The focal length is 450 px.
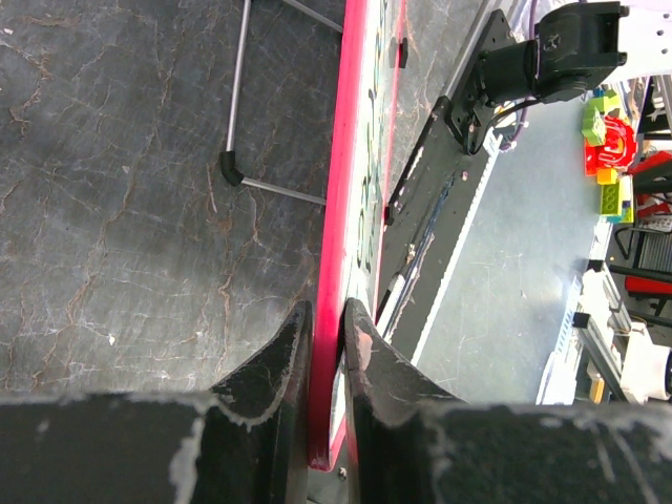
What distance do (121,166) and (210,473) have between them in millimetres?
284

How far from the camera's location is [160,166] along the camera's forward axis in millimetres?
295

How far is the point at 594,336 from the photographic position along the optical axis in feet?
2.704

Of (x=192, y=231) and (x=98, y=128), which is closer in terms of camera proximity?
(x=98, y=128)

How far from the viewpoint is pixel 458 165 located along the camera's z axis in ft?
1.759

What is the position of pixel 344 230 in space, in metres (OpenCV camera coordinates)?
(0.002, -0.005, 0.115)

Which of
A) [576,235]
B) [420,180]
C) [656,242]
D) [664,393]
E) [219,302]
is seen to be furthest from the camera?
[656,242]

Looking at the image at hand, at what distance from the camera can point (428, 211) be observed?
0.500m

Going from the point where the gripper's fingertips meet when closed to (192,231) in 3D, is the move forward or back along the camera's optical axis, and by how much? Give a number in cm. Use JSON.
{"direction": "forward", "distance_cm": 16.3}

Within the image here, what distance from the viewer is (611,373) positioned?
2.939 ft

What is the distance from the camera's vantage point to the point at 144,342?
0.292 meters

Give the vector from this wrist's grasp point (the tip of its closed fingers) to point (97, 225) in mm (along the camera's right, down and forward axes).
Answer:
(-140, -35, 121)

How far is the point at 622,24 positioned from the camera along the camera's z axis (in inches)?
17.53

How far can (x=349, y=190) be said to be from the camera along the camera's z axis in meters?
0.116

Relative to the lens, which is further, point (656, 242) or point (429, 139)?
point (656, 242)

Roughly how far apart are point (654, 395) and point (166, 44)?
1.086 meters

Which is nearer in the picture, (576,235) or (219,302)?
(219,302)

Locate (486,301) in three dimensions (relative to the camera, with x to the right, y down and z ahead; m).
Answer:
(0.195, 0.065, 0.589)

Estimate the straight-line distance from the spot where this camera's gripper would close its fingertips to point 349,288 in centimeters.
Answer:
1.8

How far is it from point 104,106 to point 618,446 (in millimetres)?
305

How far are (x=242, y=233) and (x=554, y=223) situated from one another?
0.583 meters

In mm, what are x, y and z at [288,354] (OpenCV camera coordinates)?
(-10, 22, 99)

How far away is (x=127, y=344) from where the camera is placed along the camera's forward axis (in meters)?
0.284

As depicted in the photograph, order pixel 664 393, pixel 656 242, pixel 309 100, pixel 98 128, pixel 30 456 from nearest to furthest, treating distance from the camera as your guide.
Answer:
pixel 30 456 < pixel 98 128 < pixel 309 100 < pixel 664 393 < pixel 656 242

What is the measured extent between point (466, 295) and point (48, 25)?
0.478m

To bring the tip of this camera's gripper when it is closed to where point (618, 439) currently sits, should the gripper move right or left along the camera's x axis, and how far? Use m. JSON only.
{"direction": "right", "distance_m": 0.024}

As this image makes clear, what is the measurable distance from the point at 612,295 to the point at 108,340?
898 millimetres
